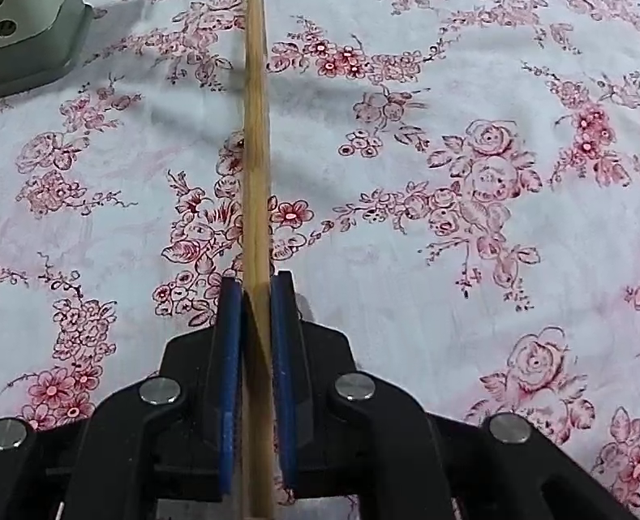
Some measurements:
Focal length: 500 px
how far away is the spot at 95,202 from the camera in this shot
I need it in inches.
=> Its depth is about 5.9 in.
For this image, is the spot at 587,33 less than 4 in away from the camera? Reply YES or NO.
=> NO
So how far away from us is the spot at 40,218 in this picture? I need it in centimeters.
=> Roughly 14.8 cm.
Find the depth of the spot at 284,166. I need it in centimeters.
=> 15.8 cm, roughly.
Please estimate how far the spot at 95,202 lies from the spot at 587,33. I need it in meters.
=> Roughly 0.226 m in a straight line.
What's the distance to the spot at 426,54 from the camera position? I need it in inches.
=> Estimated at 7.3 in.
